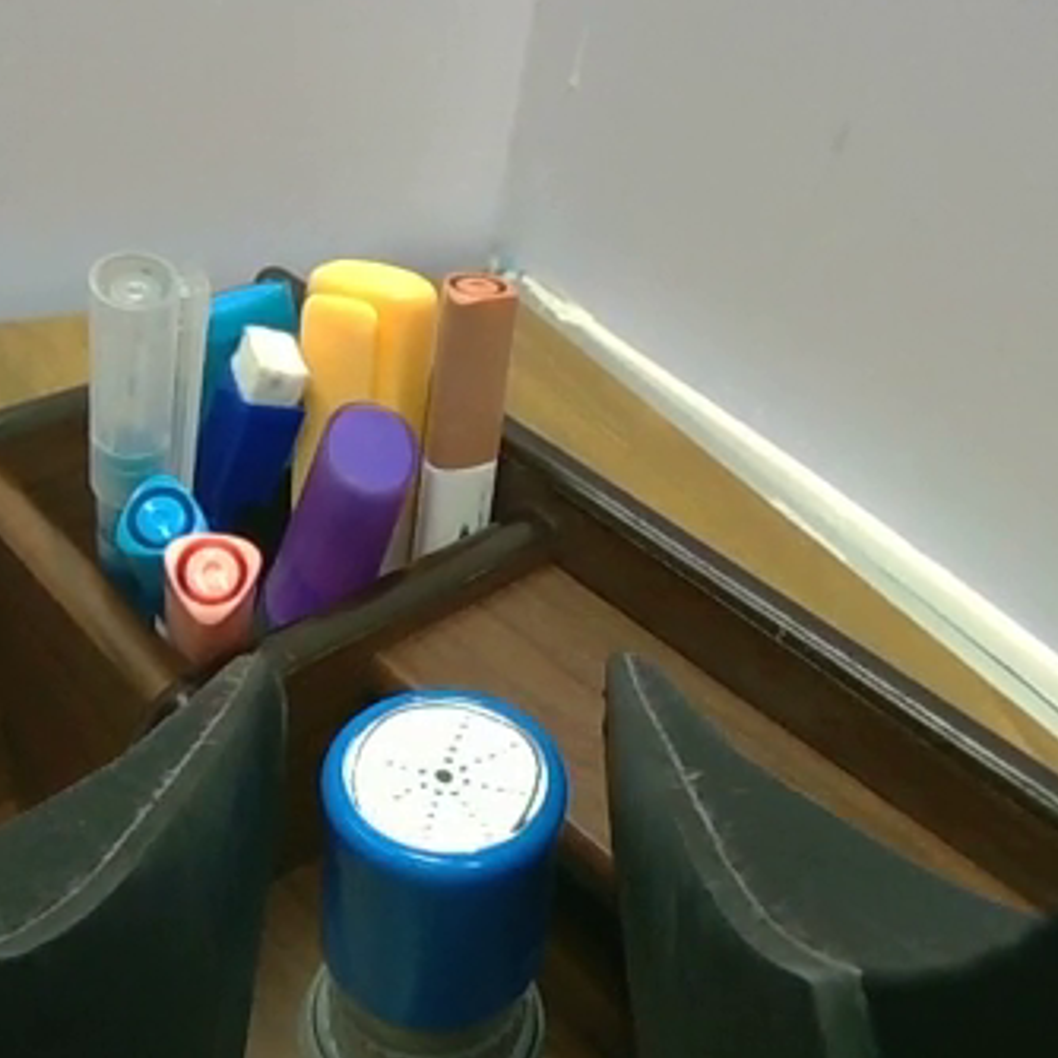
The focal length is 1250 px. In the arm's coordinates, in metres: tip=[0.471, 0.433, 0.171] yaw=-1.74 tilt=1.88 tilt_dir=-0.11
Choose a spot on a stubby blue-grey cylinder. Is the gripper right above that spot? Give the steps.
Stubby blue-grey cylinder: pixel (435, 910)
Spot straight below the gripper: (439, 684)
Offset right in the picture ≈ 0.001 m
Offset up in the picture ≈ -0.029 m
Picture right, in the arm's axes = (cos(yaw), sin(yaw)) = (cos(-1.74), sin(-1.74)) = (-0.168, -0.986)
Picture up, in the arm's axes = (-sin(yaw), cos(yaw)) = (0.986, -0.168)
Move = offset right × picture right + offset up × picture up = 0.001 × (-0.168, -0.986) + (-0.029) × (0.986, -0.168) = (-0.029, 0.004) m
New position = tip + move = (0.471, 0.433) + (-0.029, 0.004) = (0.442, 0.437) m
Length of the move = √((-0.029)² + 0.004²) = 0.029 m
Lined up (within 0.02 m)? 0.029 ≥ 0.02, so no
